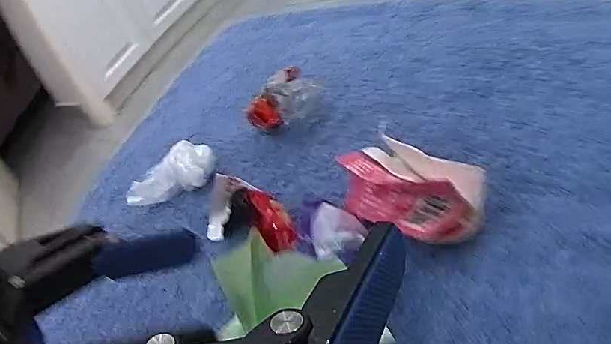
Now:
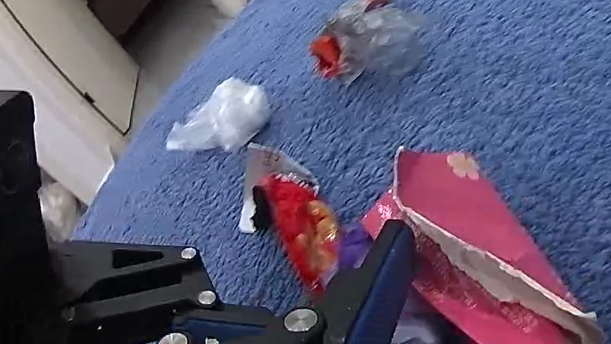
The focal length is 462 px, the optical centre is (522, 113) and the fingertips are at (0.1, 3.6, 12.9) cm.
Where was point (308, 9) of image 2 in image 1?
[221, 93]
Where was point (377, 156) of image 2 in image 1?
[309, 173]
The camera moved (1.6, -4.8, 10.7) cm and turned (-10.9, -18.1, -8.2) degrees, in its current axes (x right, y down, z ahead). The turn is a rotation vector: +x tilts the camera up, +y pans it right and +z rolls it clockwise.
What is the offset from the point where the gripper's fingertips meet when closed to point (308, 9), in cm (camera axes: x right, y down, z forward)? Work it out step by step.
Same point in image 1: (221, 93)
Lens distortion: too large to triangulate
Estimated depth: about 30.9 cm
Right of the camera: about -15.8 cm
Down from the camera: about -7.7 cm
From the fingertips = (right, down, depth) - fingertips = (-15.8, -7.7, 30.9) - (0.1, 3.6, 12.9) = (-15.9, -11.3, 18.0) cm
If I closed now, would that point be between the fingertips? no
